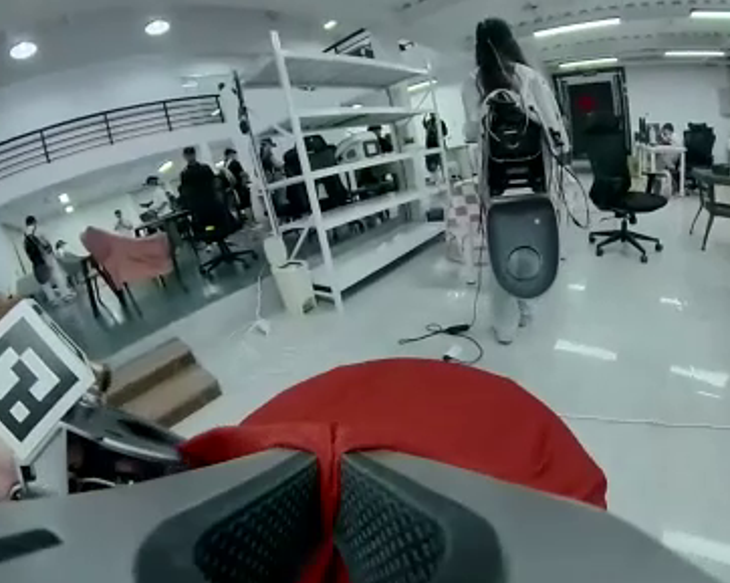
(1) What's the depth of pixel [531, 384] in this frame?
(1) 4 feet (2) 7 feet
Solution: (1) 4 feet
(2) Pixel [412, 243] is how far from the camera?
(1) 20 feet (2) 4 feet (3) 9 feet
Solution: (3) 9 feet
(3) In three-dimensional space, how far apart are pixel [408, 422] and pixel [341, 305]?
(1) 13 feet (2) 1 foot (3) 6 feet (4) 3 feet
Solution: (3) 6 feet
